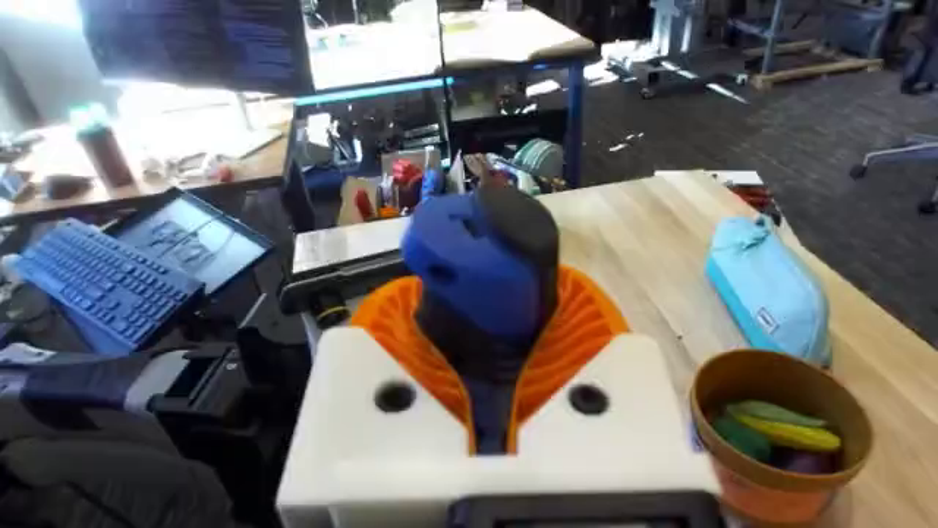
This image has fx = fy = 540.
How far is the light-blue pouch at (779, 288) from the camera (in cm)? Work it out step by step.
Actual span ≈ 12.1 cm
Edges: (730, 320), (810, 270)
Span in pixels = √((810 − 730)² + (320 − 270)²) = 94 px
Distance = focal length × actual span / span in pixels = 540 × 12.1 / 94 = 69.5 cm
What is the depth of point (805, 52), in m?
4.140
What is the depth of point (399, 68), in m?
2.155
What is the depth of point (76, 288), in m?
0.878
